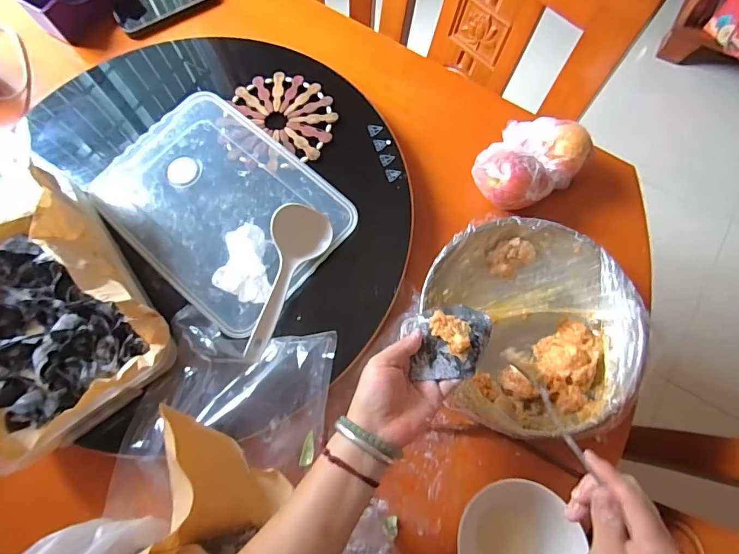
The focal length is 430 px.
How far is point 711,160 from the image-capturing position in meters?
1.637

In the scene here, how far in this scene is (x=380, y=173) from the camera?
0.607 meters

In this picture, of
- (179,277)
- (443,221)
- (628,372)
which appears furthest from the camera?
(443,221)

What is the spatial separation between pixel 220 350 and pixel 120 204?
0.261m

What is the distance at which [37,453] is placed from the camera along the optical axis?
0.473 meters

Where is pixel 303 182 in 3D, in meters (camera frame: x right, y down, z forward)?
(-0.090, -0.129, 0.589)

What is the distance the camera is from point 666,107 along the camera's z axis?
5.593 ft

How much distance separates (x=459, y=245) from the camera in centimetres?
54.2

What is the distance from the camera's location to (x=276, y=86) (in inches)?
25.80

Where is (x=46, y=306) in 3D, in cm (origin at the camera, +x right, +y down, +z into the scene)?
(-40.2, 3.6, 53.2)

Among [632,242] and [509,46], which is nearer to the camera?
[632,242]

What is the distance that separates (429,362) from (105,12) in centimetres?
86.0

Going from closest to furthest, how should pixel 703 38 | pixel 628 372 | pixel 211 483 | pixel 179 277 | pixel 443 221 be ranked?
pixel 211 483, pixel 628 372, pixel 179 277, pixel 443 221, pixel 703 38

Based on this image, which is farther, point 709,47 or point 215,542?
point 709,47

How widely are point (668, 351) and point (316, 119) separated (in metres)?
1.295

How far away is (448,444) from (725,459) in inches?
15.27

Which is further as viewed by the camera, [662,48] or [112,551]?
[662,48]

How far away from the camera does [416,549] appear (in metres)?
0.482

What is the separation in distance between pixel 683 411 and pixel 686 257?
50.8 centimetres

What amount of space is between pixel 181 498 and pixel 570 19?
2.506 feet

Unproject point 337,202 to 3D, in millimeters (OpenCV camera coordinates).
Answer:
(-43, -100, 579)

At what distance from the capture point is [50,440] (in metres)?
0.475

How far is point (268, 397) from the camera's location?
0.510 metres
